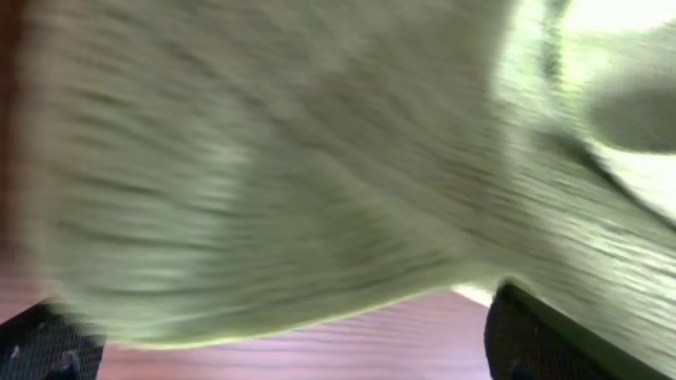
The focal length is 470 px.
Q1. Which way should you move, and how far in each direction, so you point directly at the cloth located at [337, 133]?
A1. Right: 0.012 m / up: 0.022 m

Q2. Estimate how far from the lens the cloth located at [337, 133] is.
A2. 0.118 m

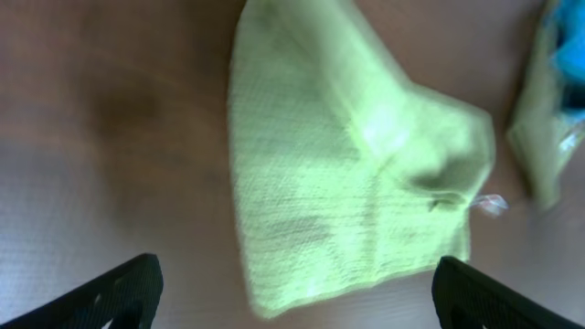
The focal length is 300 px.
Q3. Estimate how far from the lens the cloth located at [362, 151] is.
A3. 0.239 m

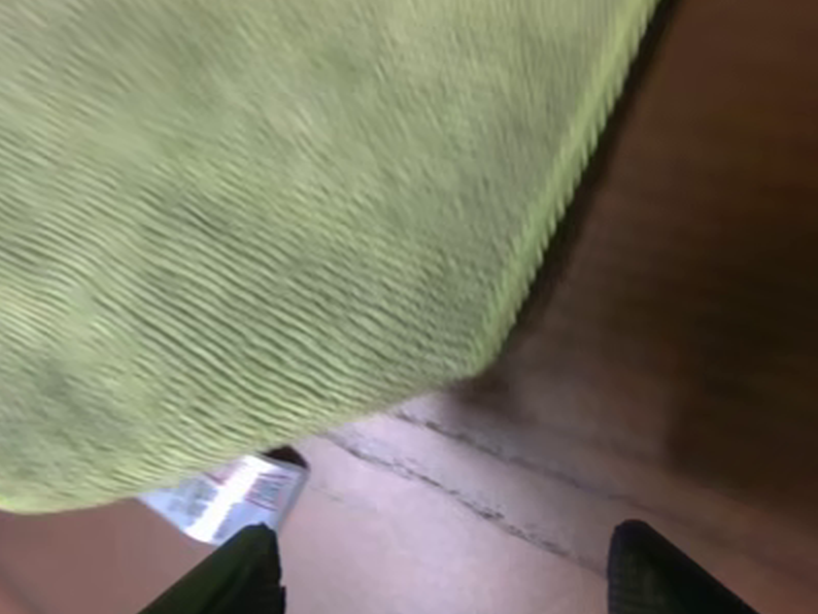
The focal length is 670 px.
Q4. Estimate how far from the lens the cloth located at [180, 184] is.
A4. 0.130 m

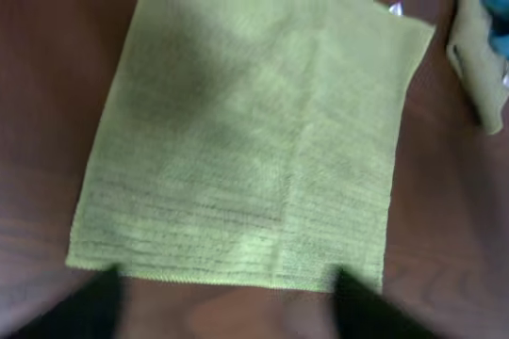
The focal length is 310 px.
Q5. Estimate how far from the lens the cloth located at [236, 194] is.
A5. 0.233 m

